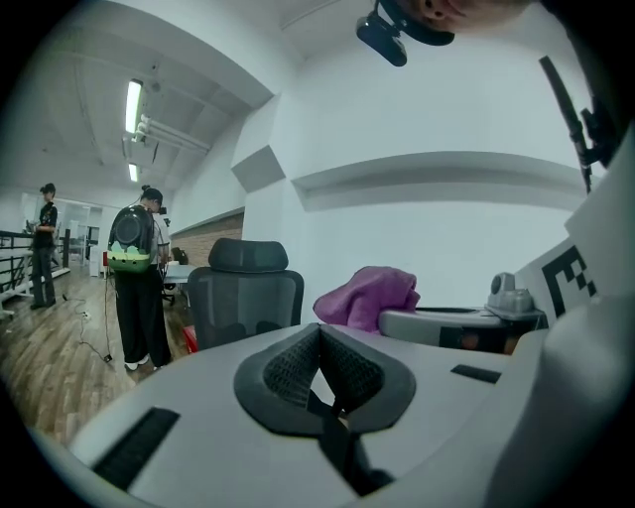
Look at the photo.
The point at <208, 155> has a depth from the camera of 196.5cm.
Relative to the camera, the point at <344, 317> sits at a depth of 15.6cm.
From the lens, the point at <286, 159> is about 78.7cm away.
The z-distance from the camera to the point at <429, 172> is 57.5cm.
The point at <344, 317> lies at a distance from the point at <208, 155> of about 313.1cm.
The estimated depth of the point at <304, 202> from the camera is 93.2cm.
From the look of it, the point at <375, 138> is 57.6cm from the camera.
The point at <431, 152> lies at roughly 45.8cm from the camera.
